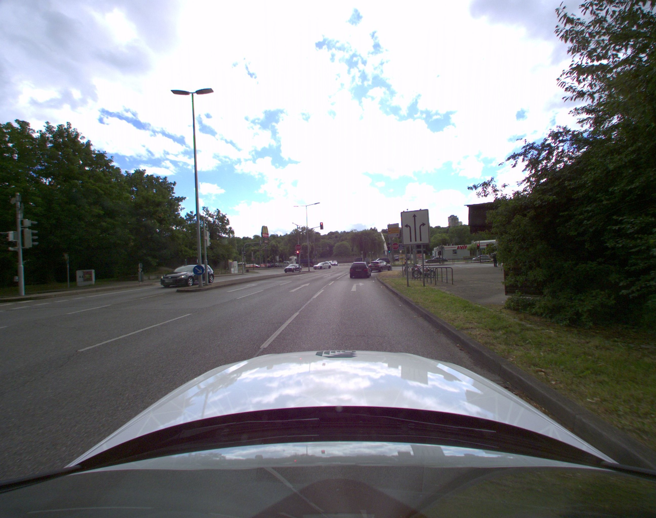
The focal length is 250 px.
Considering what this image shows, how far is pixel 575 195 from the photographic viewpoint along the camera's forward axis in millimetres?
4867

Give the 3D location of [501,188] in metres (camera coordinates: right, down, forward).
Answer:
(4.01, -1.61, 5.82)

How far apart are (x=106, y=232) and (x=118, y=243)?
432cm

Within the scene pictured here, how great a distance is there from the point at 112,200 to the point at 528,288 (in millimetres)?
36235

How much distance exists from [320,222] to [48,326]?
29.8 meters

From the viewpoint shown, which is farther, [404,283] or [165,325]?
[404,283]

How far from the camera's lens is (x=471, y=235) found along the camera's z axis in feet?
20.0

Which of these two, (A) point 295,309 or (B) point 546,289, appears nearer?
(B) point 546,289

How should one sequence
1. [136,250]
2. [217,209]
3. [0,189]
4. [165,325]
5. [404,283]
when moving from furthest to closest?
[217,209], [136,250], [0,189], [404,283], [165,325]

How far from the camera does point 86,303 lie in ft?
32.1

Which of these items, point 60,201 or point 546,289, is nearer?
point 546,289

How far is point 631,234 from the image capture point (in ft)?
12.8

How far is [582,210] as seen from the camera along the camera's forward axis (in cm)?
485

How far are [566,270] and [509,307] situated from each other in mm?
1477

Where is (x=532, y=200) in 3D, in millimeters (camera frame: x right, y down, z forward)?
(4546, -1286, 5572)

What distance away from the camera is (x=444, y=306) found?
6.65 metres

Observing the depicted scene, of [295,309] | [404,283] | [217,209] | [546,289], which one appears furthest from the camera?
[217,209]

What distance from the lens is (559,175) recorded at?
16.5 ft

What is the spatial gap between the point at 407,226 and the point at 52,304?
50.4 feet

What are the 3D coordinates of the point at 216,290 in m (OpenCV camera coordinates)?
(-6.50, 1.81, 13.73)

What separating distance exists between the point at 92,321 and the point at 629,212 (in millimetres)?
12238

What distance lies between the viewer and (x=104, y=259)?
34347mm

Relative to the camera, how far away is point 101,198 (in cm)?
2291
